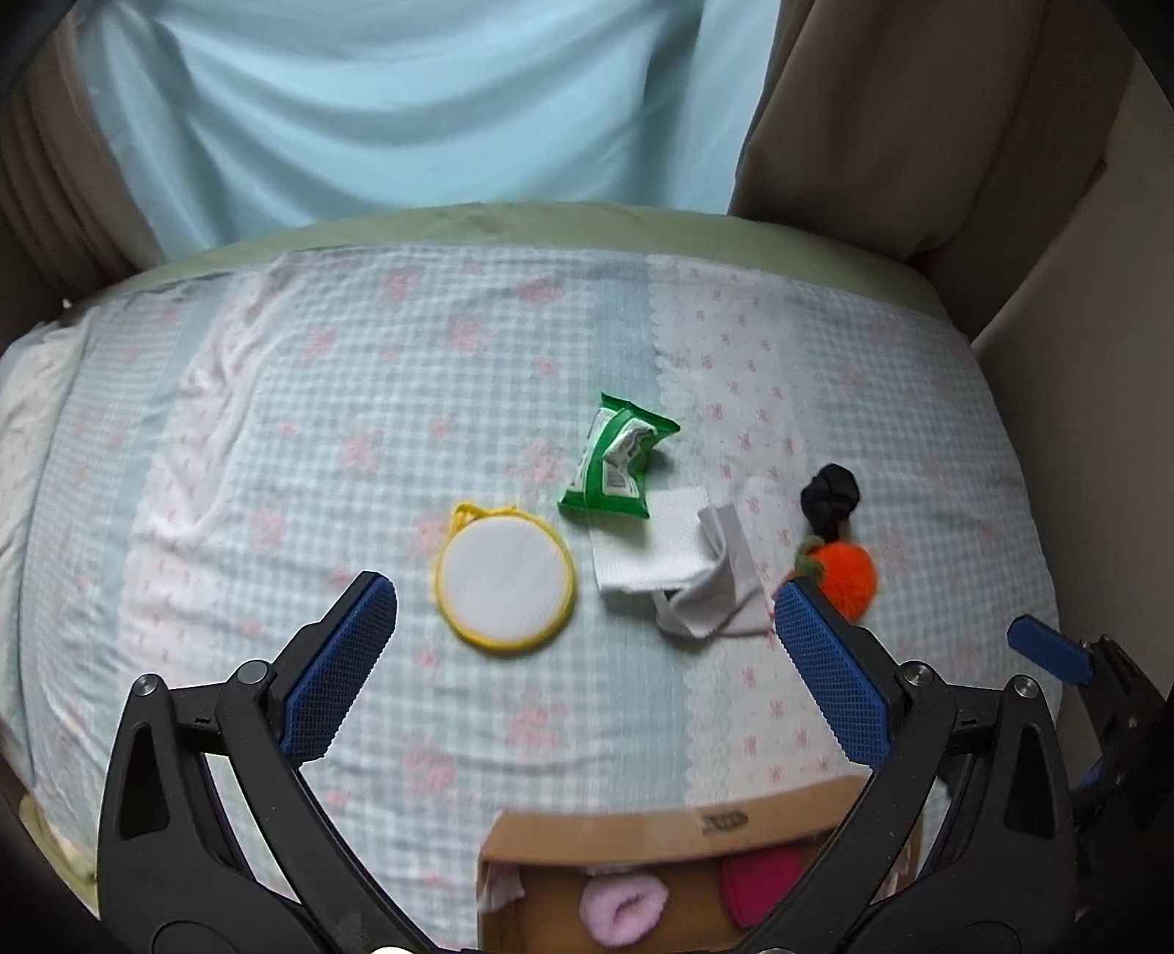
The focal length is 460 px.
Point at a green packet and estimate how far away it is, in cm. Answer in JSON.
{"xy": [609, 478], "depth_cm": 34.7}
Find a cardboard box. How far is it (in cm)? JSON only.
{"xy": [658, 836], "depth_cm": 21.5}
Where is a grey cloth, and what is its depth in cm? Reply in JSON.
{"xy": [723, 601], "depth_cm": 32.4}
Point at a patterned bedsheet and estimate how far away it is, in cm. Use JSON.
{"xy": [263, 435], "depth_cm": 37.4}
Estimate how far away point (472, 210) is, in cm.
53.3
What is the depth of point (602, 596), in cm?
34.3
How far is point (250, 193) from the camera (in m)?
0.62
